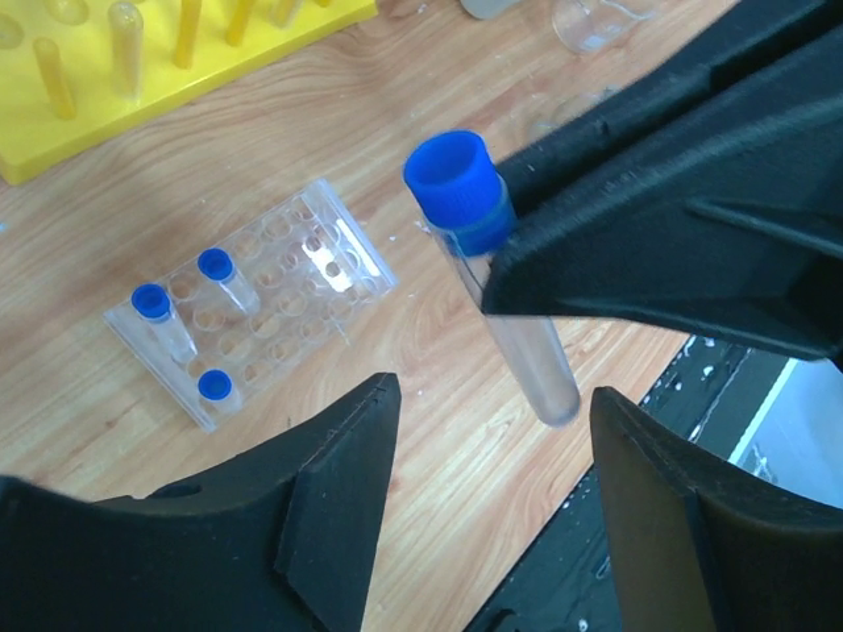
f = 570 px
if the hand moves 4 cm straight ahead, does it still fall short of the blue cap seen at (215, 262)
Yes
Looking at this frame, how far are the fingertips from the tube seen at (451, 177)? Measure in centimetres.
roughly 8.1 cm
Give the horizontal offset in the image from the fingertips to the blue cap seen at (215, 262). Measure in centimetres.
I'd say 12.3 cm to the left.
